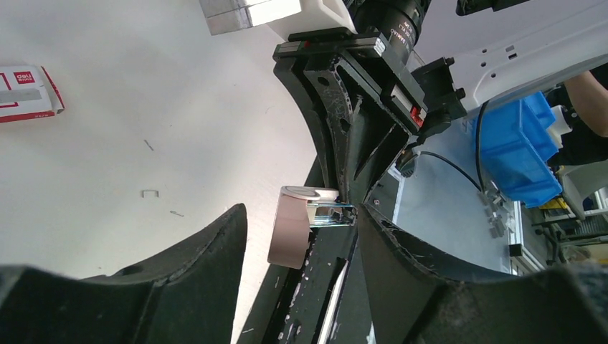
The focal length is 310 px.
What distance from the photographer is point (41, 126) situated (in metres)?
0.243

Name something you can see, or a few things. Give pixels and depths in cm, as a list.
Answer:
- loose staple (149, 193): 27.7 cm

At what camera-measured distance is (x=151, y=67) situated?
0.315 meters

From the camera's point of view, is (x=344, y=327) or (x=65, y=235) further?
(x=344, y=327)

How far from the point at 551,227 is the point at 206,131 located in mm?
3996

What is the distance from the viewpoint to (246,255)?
31.7cm

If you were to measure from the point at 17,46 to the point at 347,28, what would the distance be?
27.1 cm

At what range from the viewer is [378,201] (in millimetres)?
466

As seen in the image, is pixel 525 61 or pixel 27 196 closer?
pixel 27 196

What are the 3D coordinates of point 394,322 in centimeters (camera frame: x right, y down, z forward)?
(2.5, 4.2, 8.7)

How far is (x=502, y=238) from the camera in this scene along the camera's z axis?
70.5 centimetres

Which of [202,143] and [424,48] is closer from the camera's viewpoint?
[202,143]

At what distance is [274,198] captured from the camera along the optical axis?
0.360m

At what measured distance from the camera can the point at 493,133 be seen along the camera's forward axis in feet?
2.316

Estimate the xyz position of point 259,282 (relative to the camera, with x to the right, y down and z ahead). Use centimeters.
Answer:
(-4.9, 11.0, 31.6)

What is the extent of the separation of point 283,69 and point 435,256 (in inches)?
5.86

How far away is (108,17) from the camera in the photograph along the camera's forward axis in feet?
0.992

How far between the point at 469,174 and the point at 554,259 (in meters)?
3.317
